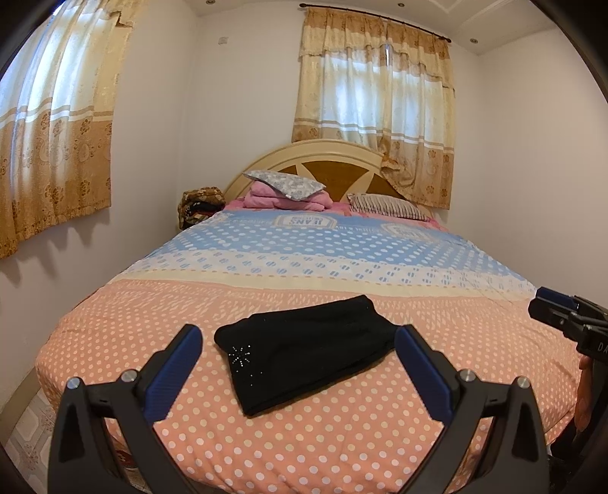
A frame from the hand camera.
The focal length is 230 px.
Between the point at (x=141, y=187) and the point at (x=398, y=283), the more distant from the lens is the point at (x=141, y=187).
Ranking the point at (x=245, y=97) and the point at (x=216, y=249) by depth, the farther comes out as the point at (x=245, y=97).
The direct distance between the point at (x=314, y=104) and the point at (x=448, y=133) works out to 4.2 ft.
The depth at the point at (x=340, y=174) is 6.0 ft.
The estimated depth of the point at (x=314, y=104) from the camera is 5.4 ft.
The camera is separated from the point at (x=448, y=133) by 5.3 ft.
The straight-line distance between the point at (x=340, y=174) and the point at (x=245, y=97) is 3.6 ft.
